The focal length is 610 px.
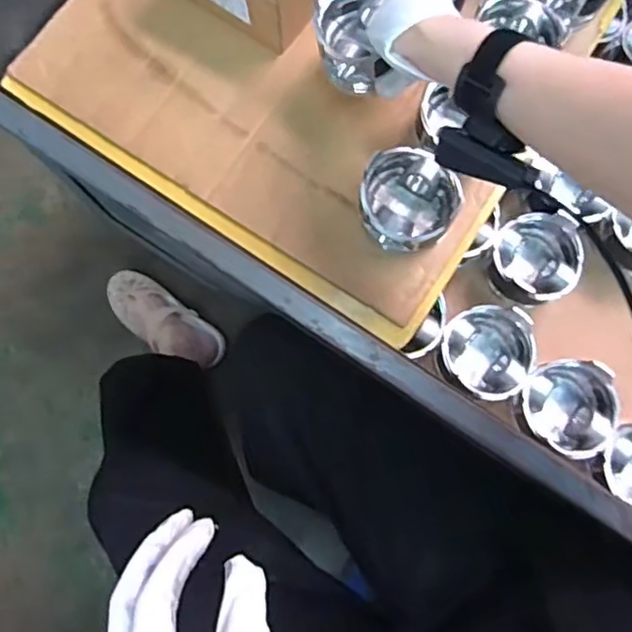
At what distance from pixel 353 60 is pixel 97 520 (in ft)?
1.678

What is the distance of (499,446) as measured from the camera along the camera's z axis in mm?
414

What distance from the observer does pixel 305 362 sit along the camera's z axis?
57.1 cm

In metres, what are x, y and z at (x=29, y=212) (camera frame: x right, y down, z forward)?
(-0.586, -0.215, 1.227)

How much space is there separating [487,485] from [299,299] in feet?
0.698

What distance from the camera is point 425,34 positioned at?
0.397 m

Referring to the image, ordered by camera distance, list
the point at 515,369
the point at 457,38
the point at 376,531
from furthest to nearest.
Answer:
the point at 515,369 → the point at 376,531 → the point at 457,38

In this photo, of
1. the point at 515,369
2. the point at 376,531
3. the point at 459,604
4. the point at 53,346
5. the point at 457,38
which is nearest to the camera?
the point at 457,38

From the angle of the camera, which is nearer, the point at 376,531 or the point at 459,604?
the point at 459,604

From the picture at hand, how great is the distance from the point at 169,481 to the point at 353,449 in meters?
0.229

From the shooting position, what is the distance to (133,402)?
748 mm

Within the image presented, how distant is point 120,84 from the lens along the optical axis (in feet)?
1.995

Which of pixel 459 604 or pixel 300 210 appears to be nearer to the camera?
pixel 459 604

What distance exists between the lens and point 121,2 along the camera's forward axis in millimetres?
617

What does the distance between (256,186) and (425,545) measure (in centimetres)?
34.6

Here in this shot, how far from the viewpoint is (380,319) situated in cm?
57.5

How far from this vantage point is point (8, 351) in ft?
3.618

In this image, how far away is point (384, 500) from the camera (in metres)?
0.535

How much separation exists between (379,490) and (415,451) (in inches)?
1.91

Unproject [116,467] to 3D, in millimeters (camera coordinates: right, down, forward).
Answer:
(-212, 156, 675)

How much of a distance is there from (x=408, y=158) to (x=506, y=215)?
6.39 inches

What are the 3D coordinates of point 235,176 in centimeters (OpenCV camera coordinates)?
(-7.9, -13.9, 58.6)

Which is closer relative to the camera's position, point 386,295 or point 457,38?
point 457,38
